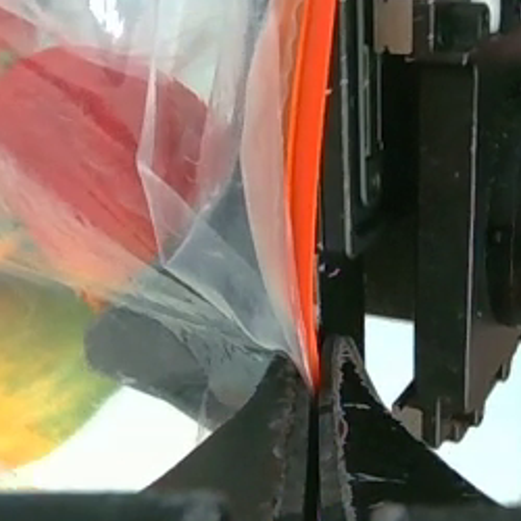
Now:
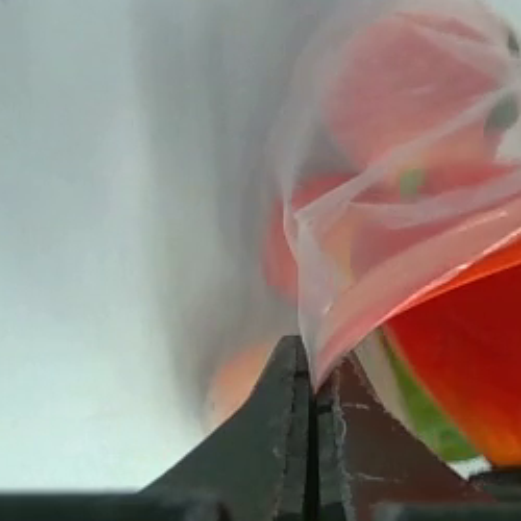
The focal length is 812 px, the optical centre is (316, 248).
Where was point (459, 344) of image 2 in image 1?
hidden
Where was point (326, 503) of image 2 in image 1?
on the gripper
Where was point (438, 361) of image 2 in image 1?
hidden
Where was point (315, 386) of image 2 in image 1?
on the gripper
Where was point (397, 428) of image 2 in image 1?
on the gripper
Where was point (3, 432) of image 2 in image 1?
out of view
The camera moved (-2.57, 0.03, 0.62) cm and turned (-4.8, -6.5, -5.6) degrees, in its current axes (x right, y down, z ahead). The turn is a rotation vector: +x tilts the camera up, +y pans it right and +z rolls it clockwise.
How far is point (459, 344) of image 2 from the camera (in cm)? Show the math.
Match in image 1: hidden, so can't triangulate
Depth ~ 16.9 cm
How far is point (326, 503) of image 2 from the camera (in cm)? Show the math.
Match in image 1: it moves with the camera, so can't triangulate
Depth ~ 7.7 cm
